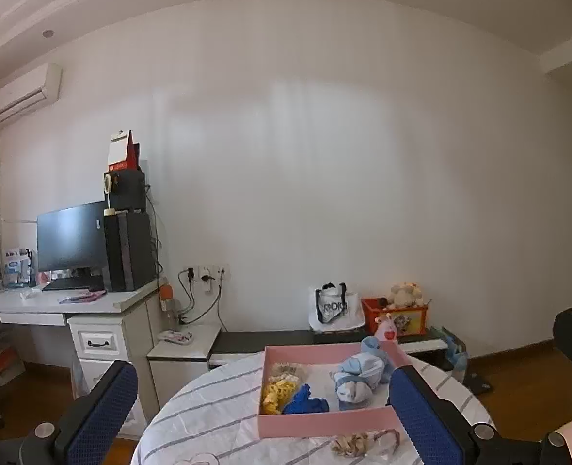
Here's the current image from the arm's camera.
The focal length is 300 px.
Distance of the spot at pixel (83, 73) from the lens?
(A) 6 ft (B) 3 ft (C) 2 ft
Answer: A
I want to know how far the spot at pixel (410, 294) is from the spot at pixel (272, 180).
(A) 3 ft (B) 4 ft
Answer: B
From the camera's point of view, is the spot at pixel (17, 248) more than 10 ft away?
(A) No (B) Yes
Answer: A
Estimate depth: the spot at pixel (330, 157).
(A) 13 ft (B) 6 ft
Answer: B
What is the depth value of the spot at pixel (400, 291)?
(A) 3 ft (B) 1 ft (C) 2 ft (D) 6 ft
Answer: D
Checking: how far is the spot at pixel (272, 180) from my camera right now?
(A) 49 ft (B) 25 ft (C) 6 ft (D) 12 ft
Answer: C
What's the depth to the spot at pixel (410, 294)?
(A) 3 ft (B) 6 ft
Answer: B
